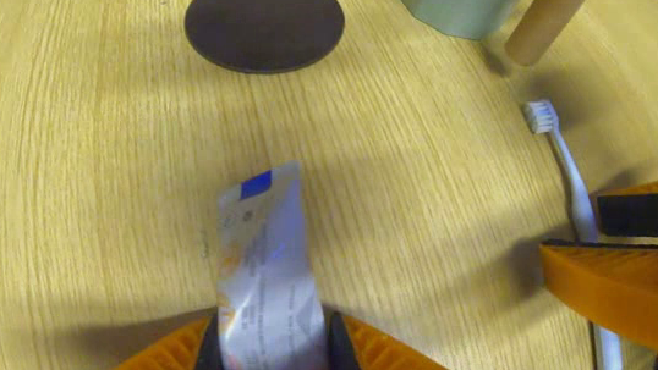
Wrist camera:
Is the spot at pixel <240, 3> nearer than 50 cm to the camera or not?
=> yes
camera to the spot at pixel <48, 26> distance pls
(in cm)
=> 18.7 cm or so.
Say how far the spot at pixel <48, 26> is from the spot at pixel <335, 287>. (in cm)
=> approx 24.9 cm
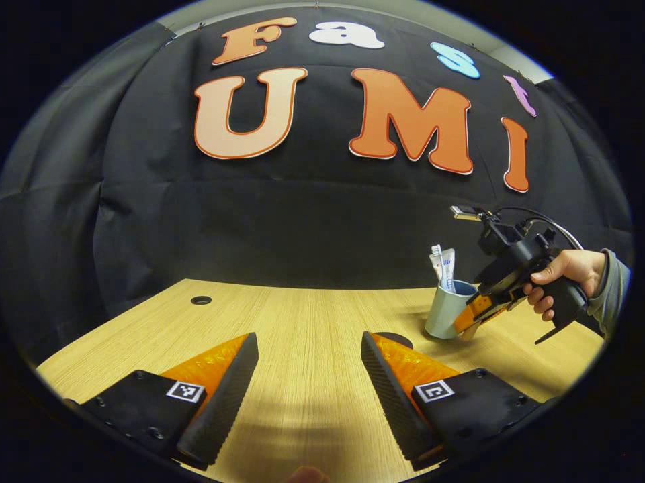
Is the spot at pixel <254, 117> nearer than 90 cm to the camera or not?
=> yes
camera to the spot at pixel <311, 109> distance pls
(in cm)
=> 45.3 cm or so.
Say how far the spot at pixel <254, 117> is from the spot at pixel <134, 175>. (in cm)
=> approx 40.4 cm
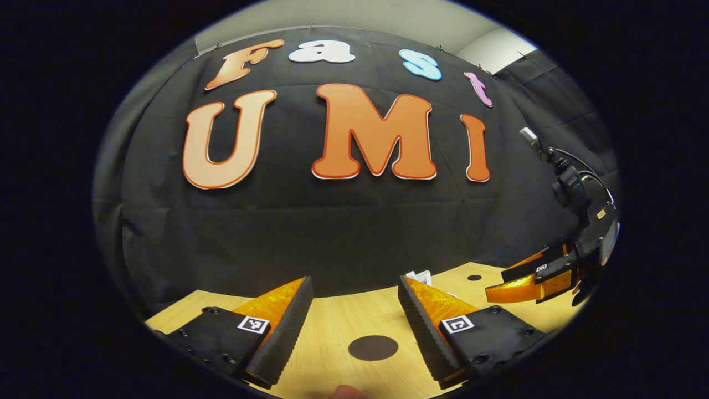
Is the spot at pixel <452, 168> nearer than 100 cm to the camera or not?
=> yes
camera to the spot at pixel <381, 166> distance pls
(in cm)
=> 48.6 cm or so.
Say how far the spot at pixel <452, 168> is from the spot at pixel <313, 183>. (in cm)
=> approx 49.5 cm
